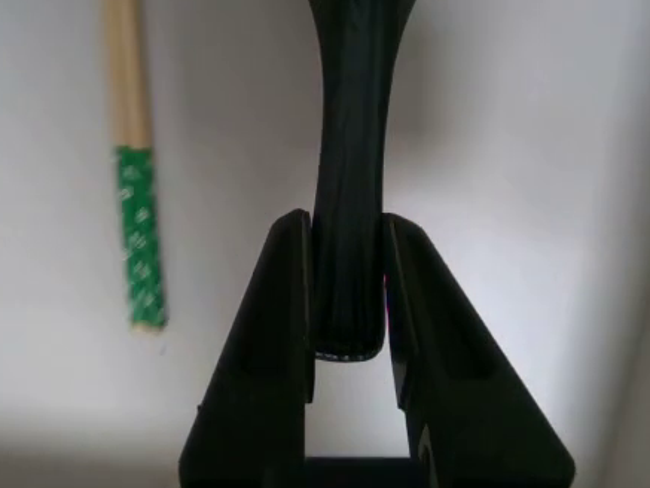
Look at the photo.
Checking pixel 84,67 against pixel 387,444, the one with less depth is pixel 84,67.
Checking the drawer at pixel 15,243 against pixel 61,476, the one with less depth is the drawer at pixel 15,243.
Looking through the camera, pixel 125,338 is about two hundred one millimetres away.
